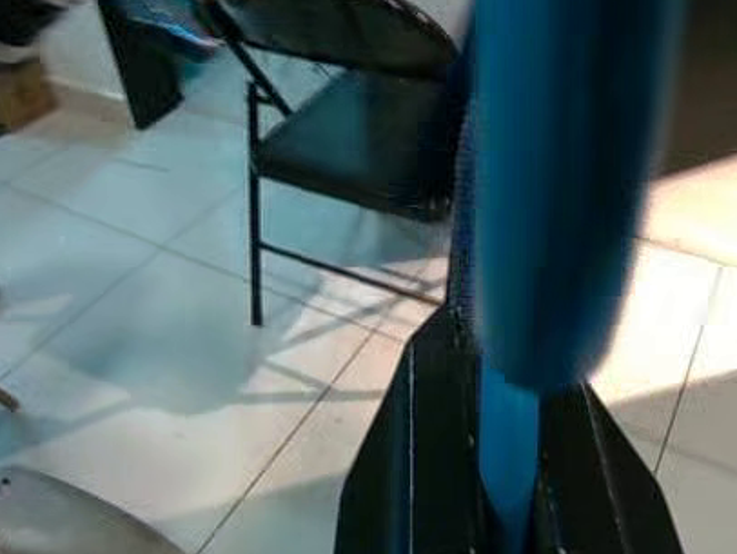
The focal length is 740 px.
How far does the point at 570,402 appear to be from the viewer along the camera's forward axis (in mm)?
77

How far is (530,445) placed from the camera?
6.8cm

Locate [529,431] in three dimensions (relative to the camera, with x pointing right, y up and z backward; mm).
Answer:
(15, -14, -68)

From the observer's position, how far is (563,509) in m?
0.067

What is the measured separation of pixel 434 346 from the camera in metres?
0.084

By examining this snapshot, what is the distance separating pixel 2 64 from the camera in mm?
394

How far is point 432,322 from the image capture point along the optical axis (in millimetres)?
88

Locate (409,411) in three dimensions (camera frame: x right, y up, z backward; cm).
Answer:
(0.4, -1.4, -7.8)

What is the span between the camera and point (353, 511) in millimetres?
73

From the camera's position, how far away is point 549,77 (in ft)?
0.170

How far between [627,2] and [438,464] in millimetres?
46

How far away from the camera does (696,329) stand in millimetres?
1208

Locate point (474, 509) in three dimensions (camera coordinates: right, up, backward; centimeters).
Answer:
(1.0, -2.2, -6.9)
